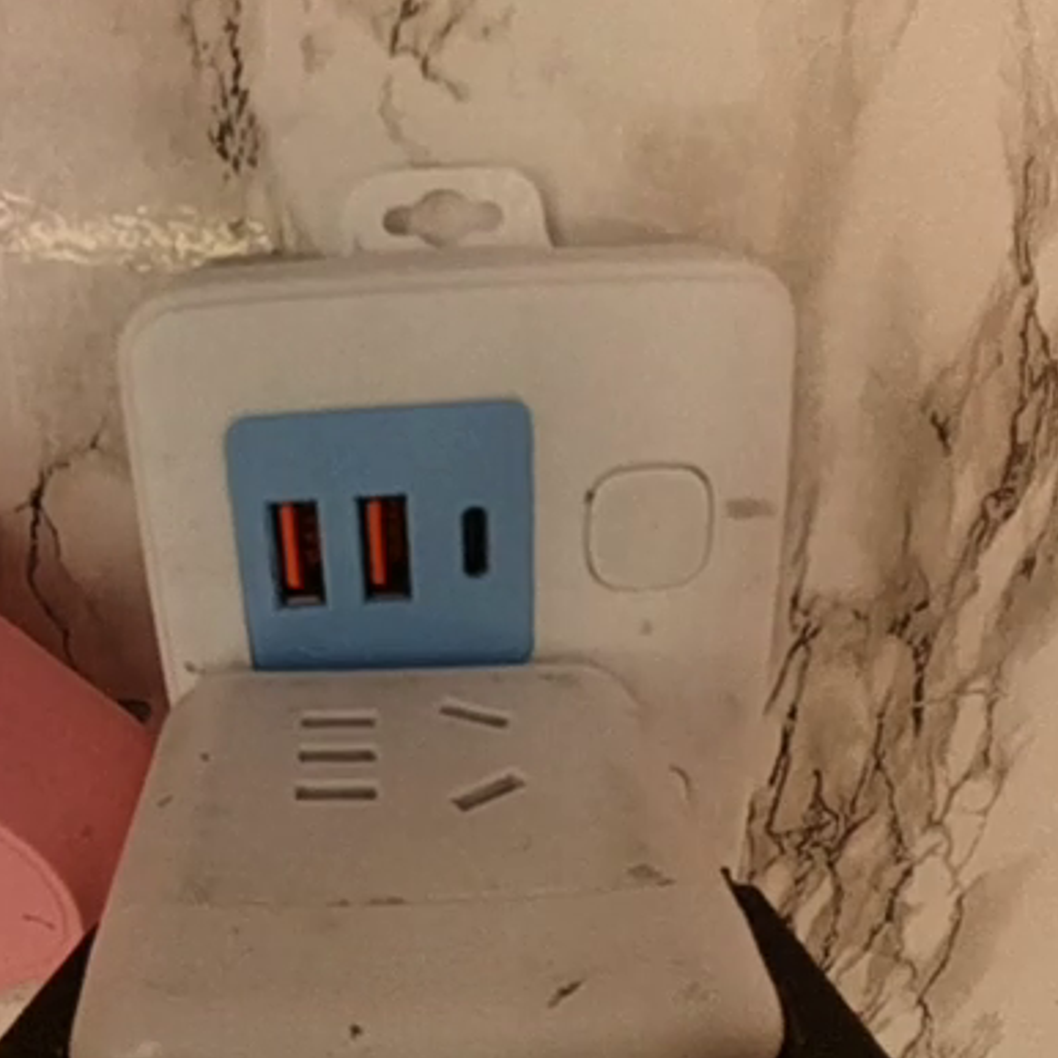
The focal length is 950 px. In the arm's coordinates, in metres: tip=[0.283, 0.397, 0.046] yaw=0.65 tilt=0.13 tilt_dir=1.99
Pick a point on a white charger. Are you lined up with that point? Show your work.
White charger: pixel (423, 914)
Going straight down, the gripper lands at: (389, 746)
Gap right in the picture ≈ 0.002 m
Gap up in the picture ≈ 0.027 m (measured parallel to the ground, though from here the point appears below the landing spot)
Picture right, in the arm's axes = (cos(yaw), sin(yaw)) = (cos(0.65), sin(0.65)) = (0.796, 0.605)
Picture up, in the arm's axes = (-sin(yaw), cos(yaw)) = (-0.605, 0.796)
Move = gap right × picture right + gap up × picture up = 0.002 × (0.796, 0.605) + 0.027 × (-0.605, 0.796) = (-0.015, 0.023) m
Goal = tip + move = (0.283, 0.397) + (-0.015, 0.023) = (0.268, 0.420) m
Length of the move = √((-0.015)² + 0.023²) = 0.027 m
Lined up (within 0.02 m)? 0.027 ≥ 0.02, so no
